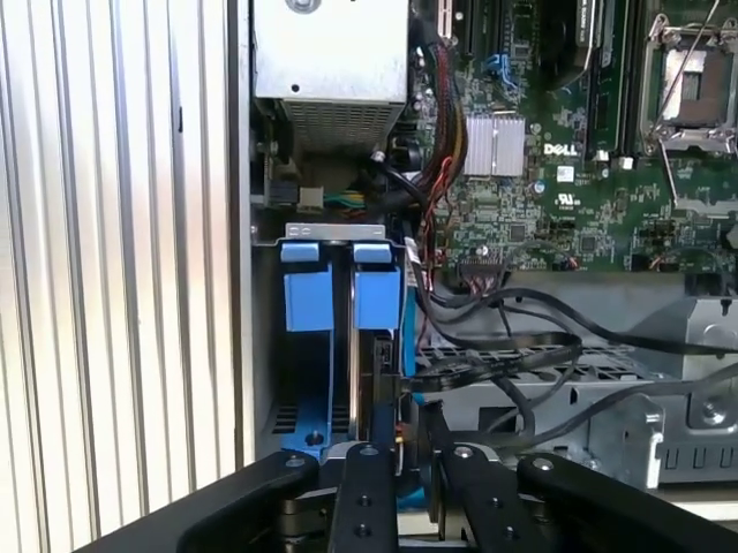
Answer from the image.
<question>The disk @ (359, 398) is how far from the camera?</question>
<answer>Seen from the camera, the disk @ (359, 398) lies at a depth of 22.3 centimeters.</answer>
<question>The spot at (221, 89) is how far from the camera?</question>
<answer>Seen from the camera, the spot at (221, 89) lies at a depth of 32.8 centimeters.</answer>
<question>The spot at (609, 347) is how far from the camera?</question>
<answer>Seen from the camera, the spot at (609, 347) lies at a depth of 36.1 centimeters.</answer>
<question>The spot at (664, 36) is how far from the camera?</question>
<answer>Seen from the camera, the spot at (664, 36) lies at a depth of 34.4 centimeters.</answer>
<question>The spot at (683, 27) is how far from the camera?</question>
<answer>Seen from the camera, the spot at (683, 27) lies at a depth of 34.4 centimeters.</answer>
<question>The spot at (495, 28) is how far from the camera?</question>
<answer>Seen from the camera, the spot at (495, 28) lies at a depth of 33.0 centimeters.</answer>
